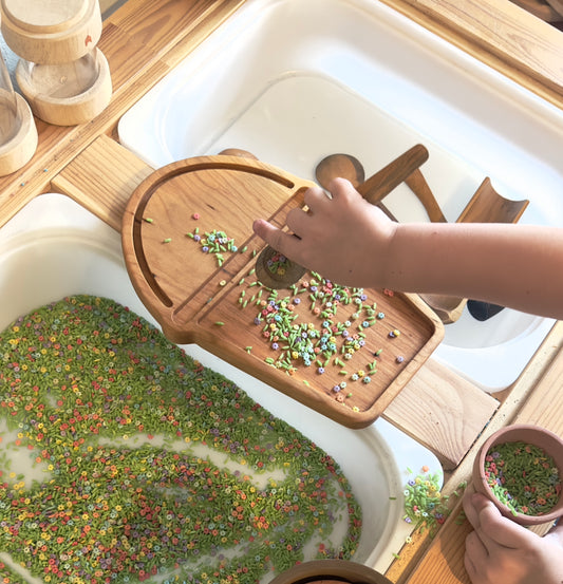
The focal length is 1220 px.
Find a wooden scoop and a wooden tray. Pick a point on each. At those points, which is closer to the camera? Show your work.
Wooden scoop: at (366, 190), depth ≈ 99.0 cm
Wooden tray: at (251, 307), depth ≈ 111.8 cm
Depths: 99.0 < 111.8
Closer to the camera: wooden scoop
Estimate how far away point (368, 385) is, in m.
1.097
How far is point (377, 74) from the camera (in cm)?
136.5
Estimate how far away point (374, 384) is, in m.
1.097
